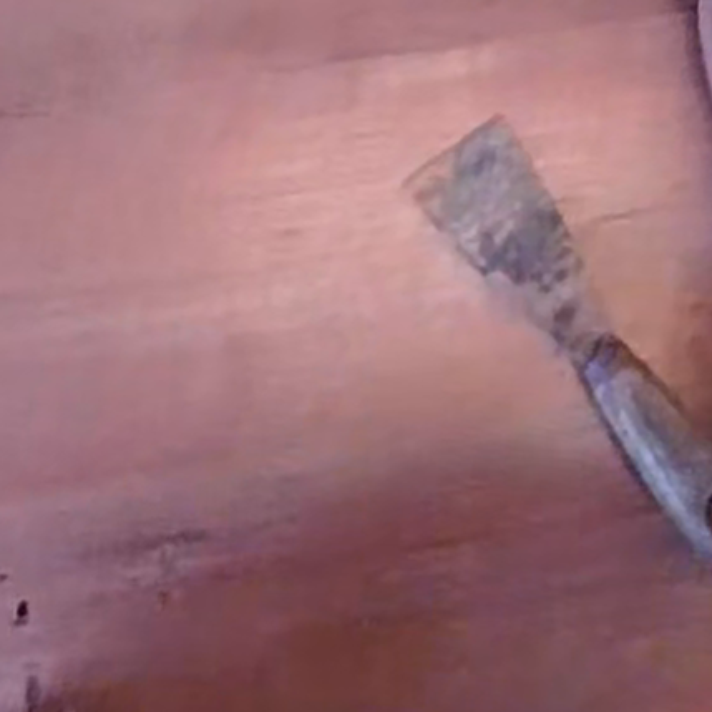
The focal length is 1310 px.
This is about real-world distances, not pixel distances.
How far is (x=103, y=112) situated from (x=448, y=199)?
0.14 metres

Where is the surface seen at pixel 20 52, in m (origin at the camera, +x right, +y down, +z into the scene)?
(-0.128, -0.116, 0.491)

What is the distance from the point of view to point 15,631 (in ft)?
1.56

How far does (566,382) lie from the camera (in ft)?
1.63

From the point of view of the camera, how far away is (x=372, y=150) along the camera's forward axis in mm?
499

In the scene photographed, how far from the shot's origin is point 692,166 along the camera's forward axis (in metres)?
0.51

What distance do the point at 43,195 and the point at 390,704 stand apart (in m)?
0.23

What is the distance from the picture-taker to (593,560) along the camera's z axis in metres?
0.50

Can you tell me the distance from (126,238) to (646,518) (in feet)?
0.73

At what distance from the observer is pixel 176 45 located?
49.6 cm

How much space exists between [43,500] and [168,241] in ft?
0.35

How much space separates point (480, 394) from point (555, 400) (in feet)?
0.09

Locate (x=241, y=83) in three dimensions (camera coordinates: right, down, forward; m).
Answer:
(-0.044, -0.104, 0.496)

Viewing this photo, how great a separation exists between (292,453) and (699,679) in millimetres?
174

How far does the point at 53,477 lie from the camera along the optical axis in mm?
480

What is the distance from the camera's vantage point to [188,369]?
1.588 feet

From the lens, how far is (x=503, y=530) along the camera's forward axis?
499 millimetres

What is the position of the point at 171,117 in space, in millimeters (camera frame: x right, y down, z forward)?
(-70, -91, 493)
